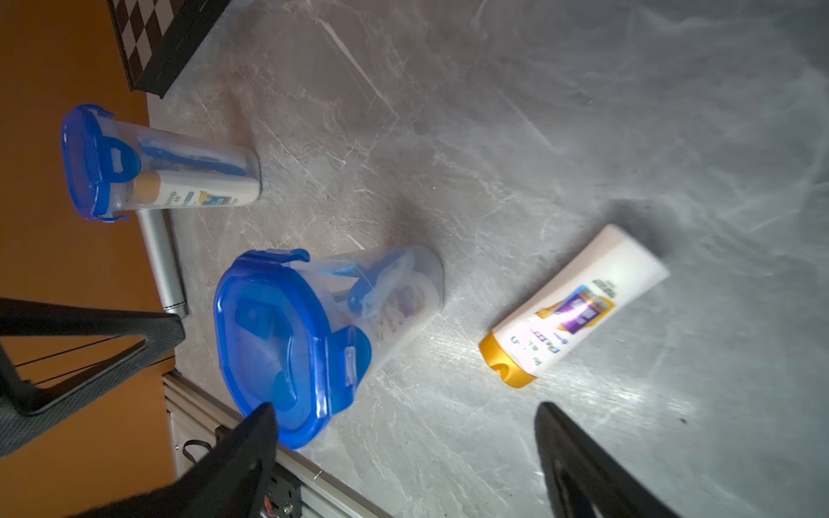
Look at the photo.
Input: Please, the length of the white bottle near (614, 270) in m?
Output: ~0.118 meters
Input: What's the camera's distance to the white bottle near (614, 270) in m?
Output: ~0.165 meters
